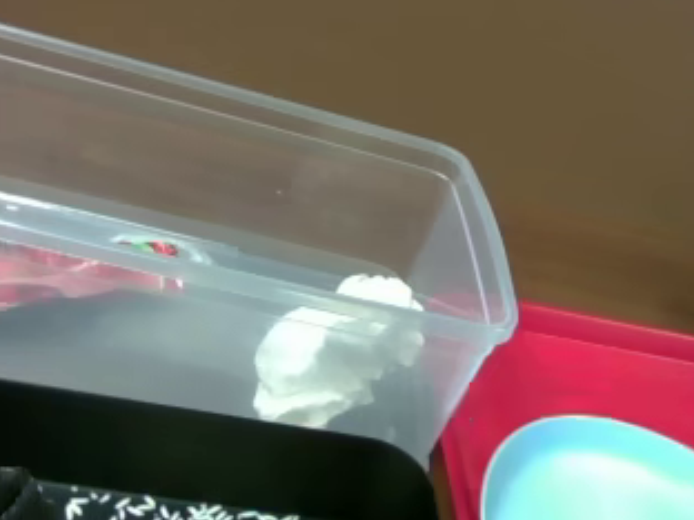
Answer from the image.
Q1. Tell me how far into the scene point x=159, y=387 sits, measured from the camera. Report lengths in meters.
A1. 0.29

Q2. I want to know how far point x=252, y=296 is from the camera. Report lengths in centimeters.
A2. 26

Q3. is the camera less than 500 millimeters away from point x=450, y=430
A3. yep

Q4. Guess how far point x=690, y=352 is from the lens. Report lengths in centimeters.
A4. 48

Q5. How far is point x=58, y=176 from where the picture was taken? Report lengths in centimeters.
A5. 43

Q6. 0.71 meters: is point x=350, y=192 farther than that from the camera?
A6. nope

